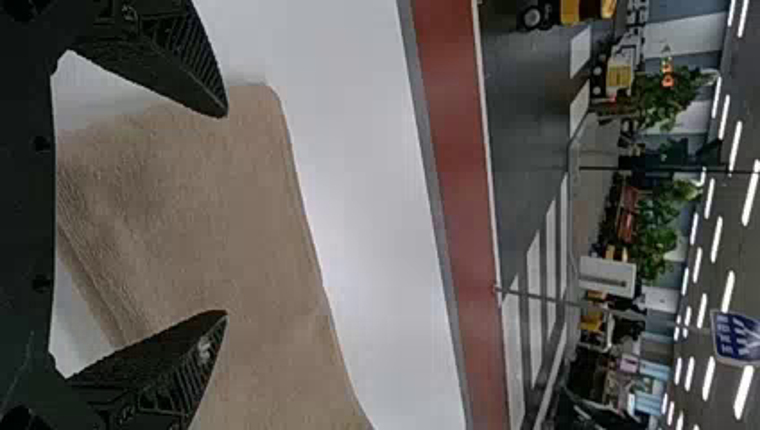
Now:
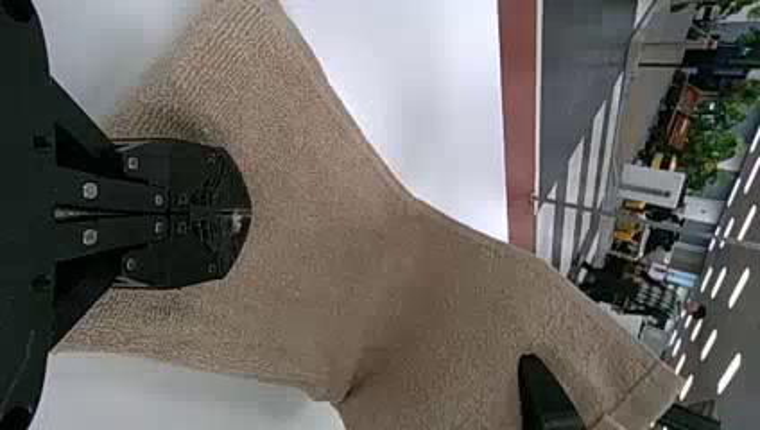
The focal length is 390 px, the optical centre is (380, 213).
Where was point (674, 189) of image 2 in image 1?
[629, 279]
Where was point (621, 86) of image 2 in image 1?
[567, 186]
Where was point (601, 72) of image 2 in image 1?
[547, 174]
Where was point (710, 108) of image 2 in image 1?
[649, 205]
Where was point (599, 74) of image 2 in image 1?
[545, 175]
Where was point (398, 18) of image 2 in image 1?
[339, 145]
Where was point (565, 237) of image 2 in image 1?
[532, 329]
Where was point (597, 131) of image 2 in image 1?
[551, 226]
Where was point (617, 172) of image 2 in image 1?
[575, 264]
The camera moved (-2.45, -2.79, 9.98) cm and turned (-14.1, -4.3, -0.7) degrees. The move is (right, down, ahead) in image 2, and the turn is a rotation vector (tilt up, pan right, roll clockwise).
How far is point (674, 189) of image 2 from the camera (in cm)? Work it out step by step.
Same point in image 1: (629, 279)
Lens distortion: small
With the camera's turn undone = (629, 279) rotated by (14.1, 4.3, 0.7) degrees = (669, 187)
Parallax in x = 669 − 674 = -5 px, too small to triangulate
Depth by eye ≈ 610.6 cm
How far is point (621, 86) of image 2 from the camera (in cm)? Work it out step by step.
Same point in image 1: (567, 186)
Lens distortion: small
With the camera's turn undone = (567, 186) rotated by (14.1, 4.3, 0.7) degrees = (616, 85)
Parallax in x = 616 − 621 = -5 px, too small to triangulate
Depth by eye ≈ 531.9 cm
